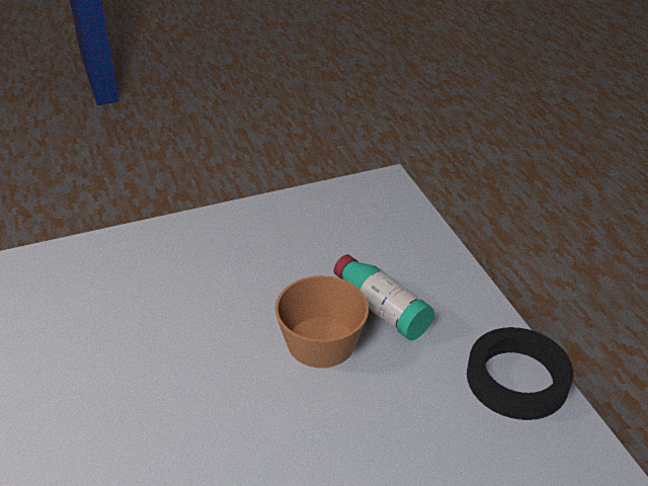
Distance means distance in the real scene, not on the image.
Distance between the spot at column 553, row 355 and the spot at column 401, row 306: 17.1 cm
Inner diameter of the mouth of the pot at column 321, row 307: 9.5 cm
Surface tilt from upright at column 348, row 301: 12°
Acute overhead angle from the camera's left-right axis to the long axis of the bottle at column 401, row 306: 49°
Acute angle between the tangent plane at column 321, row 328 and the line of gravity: 90°
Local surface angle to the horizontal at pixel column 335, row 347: 78°
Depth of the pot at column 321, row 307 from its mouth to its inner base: 5.2 cm
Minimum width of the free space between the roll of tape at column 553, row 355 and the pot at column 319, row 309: 11.7 cm
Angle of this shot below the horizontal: 40°
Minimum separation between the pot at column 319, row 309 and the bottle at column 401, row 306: 2.1 cm
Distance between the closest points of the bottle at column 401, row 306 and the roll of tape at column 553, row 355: 5.8 cm
